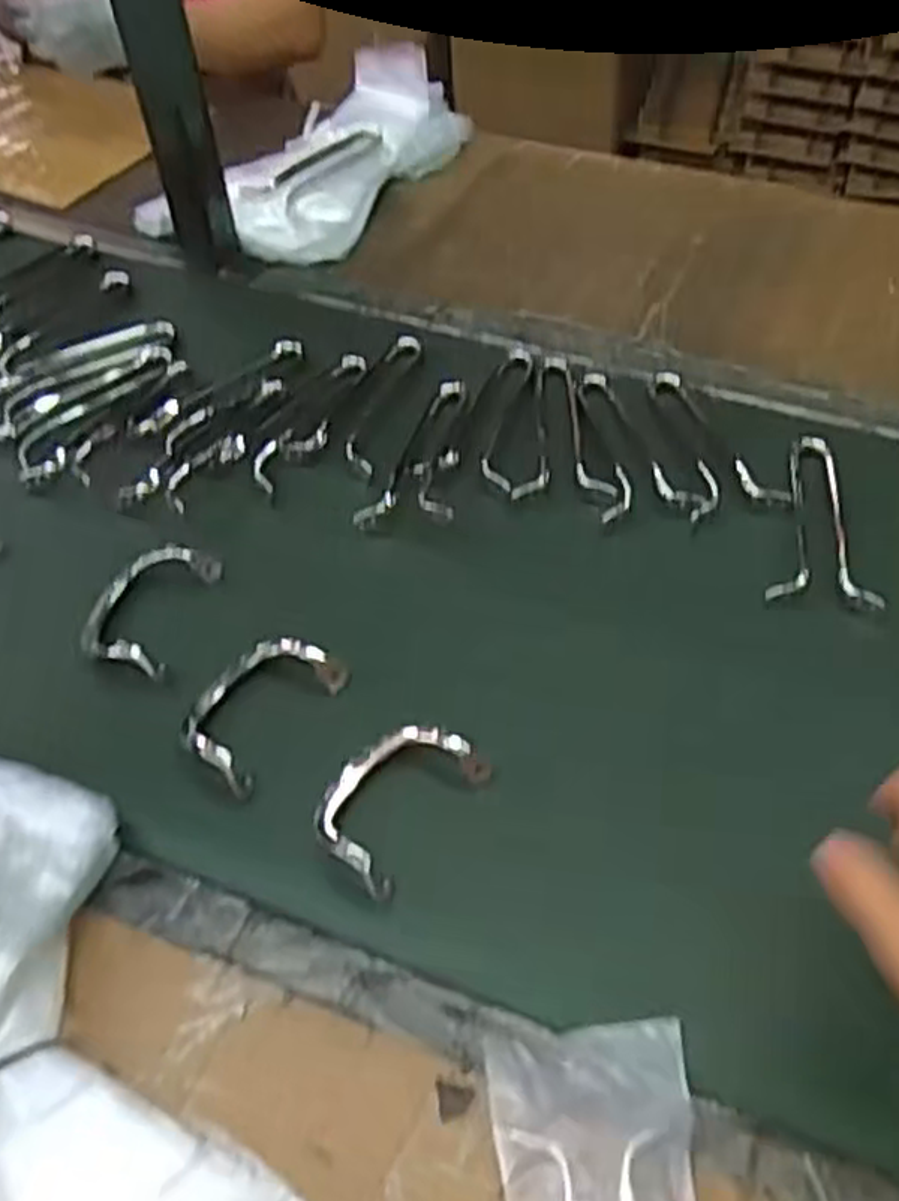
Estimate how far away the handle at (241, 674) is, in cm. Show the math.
Edges: (315, 644), (206, 768)
Physical size ≈ 9.6 cm
Size in pixels = sqrt((315 - 206)^2 + (768 - 644)^2) = 165 px
Focal length ≈ 1030 px
Distance from the camera = focal length * physical size / size in pixels = 1030 * 9.6 / 165 = 59.9 cm
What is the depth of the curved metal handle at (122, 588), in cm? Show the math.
Edges: (182, 545), (113, 664)
Physical size ≈ 8.8 cm
Size in pixels = sqrt((182 - 113)^2 + (664 - 545)^2) = 138 px
Distance from the camera = focal length * physical size / size in pixels = 1030 * 8.8 / 138 = 65.7 cm
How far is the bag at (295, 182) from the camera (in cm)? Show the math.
Edges: (150, 238), (421, 48)
Physical size ≈ 32.1 cm
Size in pixels = sqrt((421 - 150)^2 + (238 - 48)^2) = 331 px
Distance from the camera = focal length * physical size / size in pixels = 1030 * 32.1 / 331 = 99.9 cm
